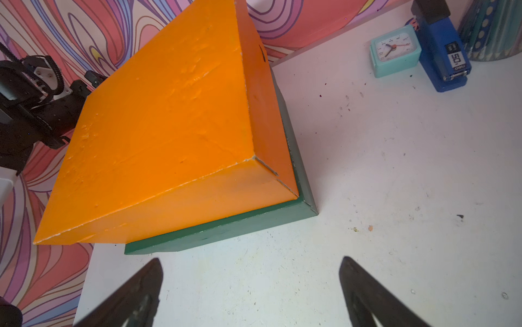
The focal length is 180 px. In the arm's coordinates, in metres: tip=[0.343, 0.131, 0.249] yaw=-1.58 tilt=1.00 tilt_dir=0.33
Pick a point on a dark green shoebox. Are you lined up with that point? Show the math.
Dark green shoebox: pixel (294, 210)
Going straight down, the gripper lands at: (323, 263)
Offset right in the image ≈ -0.015 m
Offset up in the image ≈ 0.059 m
Image right, in the arm's axes = (cos(yaw), sin(yaw)) = (cos(-1.58), sin(-1.58)) = (-0.009, -1.000)
Image up, in the arm's axes = (-sin(yaw), cos(yaw)) = (1.000, -0.009)
Move = offset right · image right + offset up · image up = -0.015 · (-0.009, -1.000) + 0.059 · (1.000, -0.009) = (0.059, 0.014) m
New position = tip + move = (0.343, 0.131) + (0.059, 0.014) = (0.402, 0.145) m
Distance to move = √(0.059² + 0.014²) = 0.061 m
Lined up (within 0.02 m)? 0.061 ≥ 0.02, so no
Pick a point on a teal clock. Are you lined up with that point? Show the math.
Teal clock: pixel (395, 49)
Going straight down, the gripper lands at: (323, 263)
Offset right in the image ≈ 0.173 m
Offset up in the image ≈ 0.313 m
Image right, in the arm's axes = (cos(yaw), sin(yaw)) = (cos(-1.58), sin(-1.58)) = (-0.009, -1.000)
Image up, in the arm's axes = (-sin(yaw), cos(yaw)) = (1.000, -0.009)
Move = offset right · image right + offset up · image up = 0.173 · (-0.009, -1.000) + 0.313 · (1.000, -0.009) = (0.311, -0.176) m
New position = tip + move = (0.343, 0.131) + (0.311, -0.176) = (0.654, -0.045) m
Distance to move = √(0.311² + (-0.176)²) = 0.357 m
Lined up (within 0.02 m)? 0.357 ≥ 0.02, so no
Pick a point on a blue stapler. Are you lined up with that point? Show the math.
Blue stapler: pixel (444, 61)
Going straight down, the gripper lands at: (323, 263)
Offset right in the image ≈ 0.214 m
Offset up in the image ≈ 0.249 m
Image right, in the arm's axes = (cos(yaw), sin(yaw)) = (cos(-1.58), sin(-1.58)) = (-0.009, -1.000)
Image up, in the arm's axes = (-sin(yaw), cos(yaw)) = (1.000, -0.009)
Move = offset right · image right + offset up · image up = 0.214 · (-0.009, -1.000) + 0.249 · (1.000, -0.009) = (0.247, -0.216) m
New position = tip + move = (0.343, 0.131) + (0.247, -0.216) = (0.590, -0.085) m
Distance to move = √(0.247² + (-0.216)²) = 0.328 m
Lined up (within 0.02 m)? 0.328 ≥ 0.02, so no
